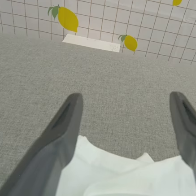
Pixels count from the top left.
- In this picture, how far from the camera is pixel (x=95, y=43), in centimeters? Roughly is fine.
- about 83 cm
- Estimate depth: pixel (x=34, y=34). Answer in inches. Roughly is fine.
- about 34 in
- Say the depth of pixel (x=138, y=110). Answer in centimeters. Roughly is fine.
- about 24 cm
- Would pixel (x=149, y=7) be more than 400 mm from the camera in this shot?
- yes
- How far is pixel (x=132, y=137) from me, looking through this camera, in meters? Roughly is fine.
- about 0.21 m
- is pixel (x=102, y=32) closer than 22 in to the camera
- no
